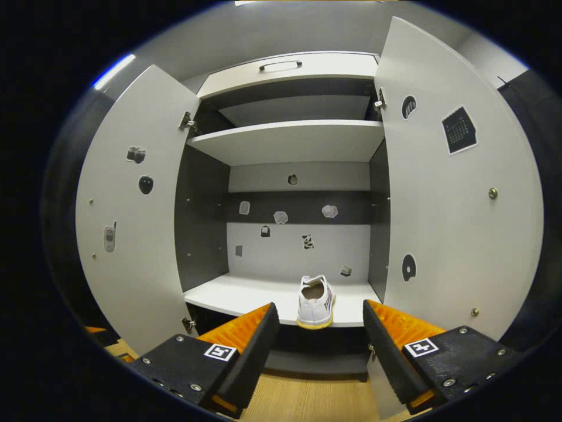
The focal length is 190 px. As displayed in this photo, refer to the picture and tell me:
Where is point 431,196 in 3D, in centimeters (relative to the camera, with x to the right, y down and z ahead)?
(15.1, -1.8, 14.5)

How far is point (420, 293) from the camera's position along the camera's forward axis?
0.15 m

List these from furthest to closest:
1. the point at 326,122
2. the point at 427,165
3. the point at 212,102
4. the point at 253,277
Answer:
the point at 253,277
the point at 212,102
the point at 326,122
the point at 427,165

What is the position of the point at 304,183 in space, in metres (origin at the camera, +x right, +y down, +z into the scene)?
(0.074, -0.103, 0.600)

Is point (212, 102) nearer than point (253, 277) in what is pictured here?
Yes

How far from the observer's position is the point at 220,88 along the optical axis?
0.40 metres

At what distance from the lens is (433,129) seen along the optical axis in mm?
123

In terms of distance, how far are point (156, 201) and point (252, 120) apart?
17.91 inches

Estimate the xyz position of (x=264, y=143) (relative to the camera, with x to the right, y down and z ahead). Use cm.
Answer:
(-5.0, -20.2, 47.1)

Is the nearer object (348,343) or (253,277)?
(348,343)

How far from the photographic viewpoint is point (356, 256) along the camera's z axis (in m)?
0.54

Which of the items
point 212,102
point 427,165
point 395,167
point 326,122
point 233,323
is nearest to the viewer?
point 233,323

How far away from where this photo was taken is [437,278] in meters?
0.12

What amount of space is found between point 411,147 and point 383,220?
241 mm

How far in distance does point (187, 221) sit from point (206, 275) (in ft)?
0.67

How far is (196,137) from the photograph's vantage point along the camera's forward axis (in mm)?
429

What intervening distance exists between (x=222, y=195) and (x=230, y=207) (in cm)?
6.2

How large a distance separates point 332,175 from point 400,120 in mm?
373

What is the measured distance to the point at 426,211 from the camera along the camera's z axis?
0.16 metres

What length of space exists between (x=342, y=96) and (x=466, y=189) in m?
0.48

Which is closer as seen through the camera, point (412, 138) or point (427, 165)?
point (427, 165)

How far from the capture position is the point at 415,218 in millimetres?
181

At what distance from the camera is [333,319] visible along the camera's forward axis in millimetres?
302
